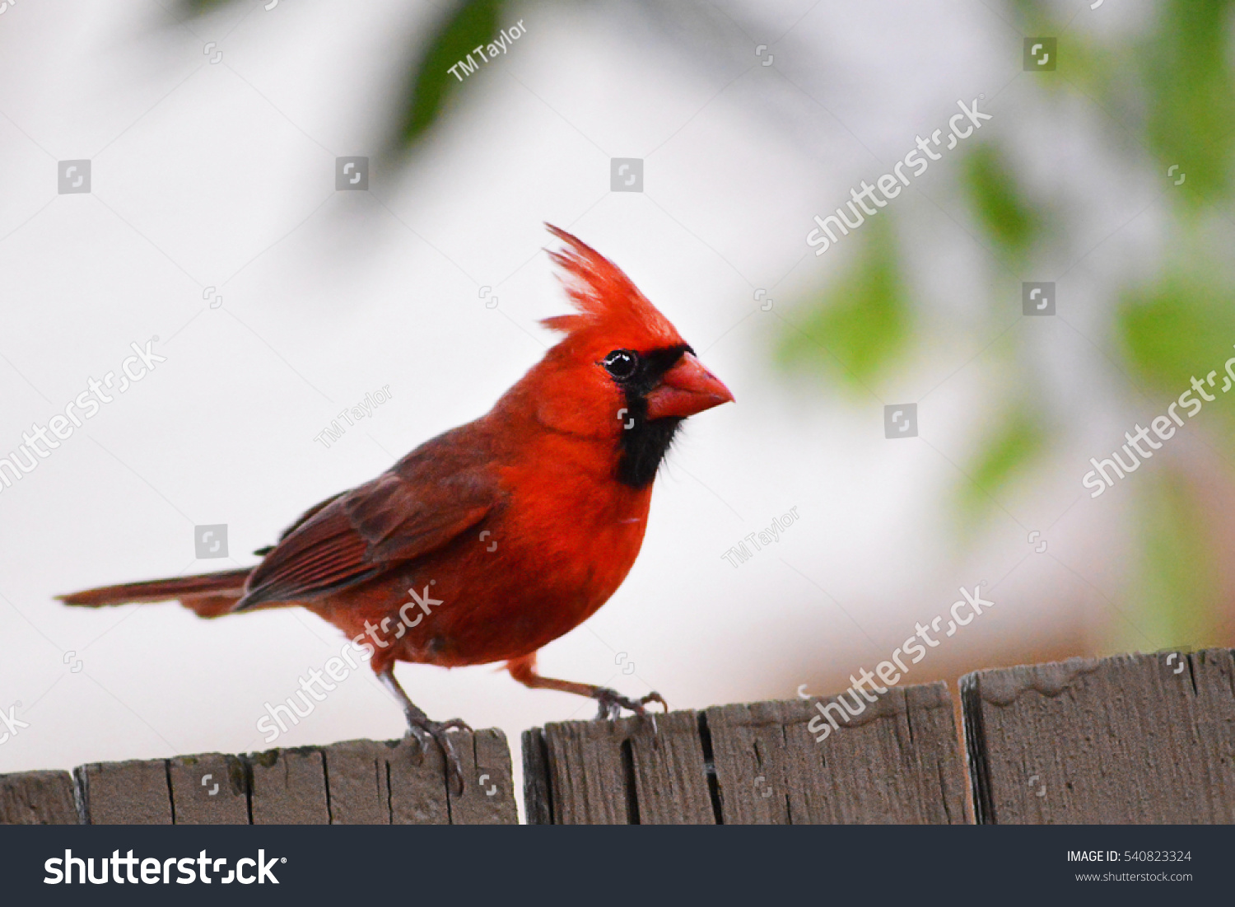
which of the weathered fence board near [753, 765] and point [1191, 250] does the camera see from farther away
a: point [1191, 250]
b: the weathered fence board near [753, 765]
a
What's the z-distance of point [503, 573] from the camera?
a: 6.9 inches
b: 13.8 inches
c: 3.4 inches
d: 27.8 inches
d
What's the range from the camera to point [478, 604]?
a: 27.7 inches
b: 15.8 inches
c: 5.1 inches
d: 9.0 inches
a
